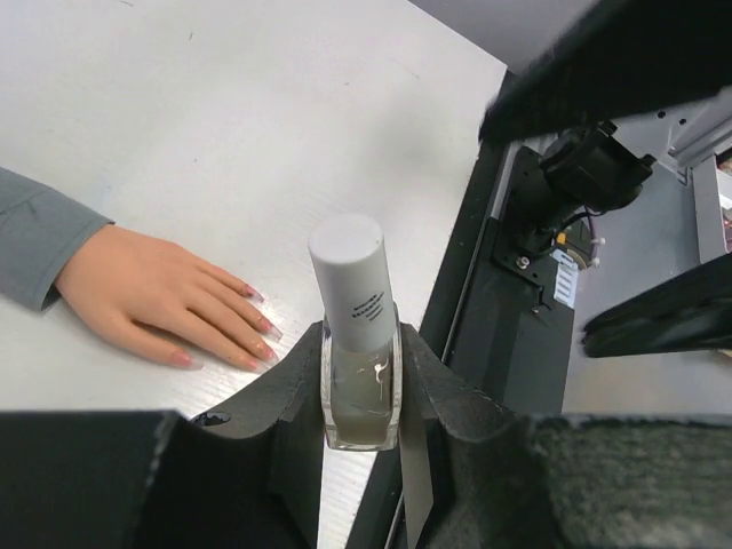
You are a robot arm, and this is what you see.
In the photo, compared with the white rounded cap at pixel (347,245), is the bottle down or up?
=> down
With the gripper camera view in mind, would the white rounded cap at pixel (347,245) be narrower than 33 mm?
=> yes
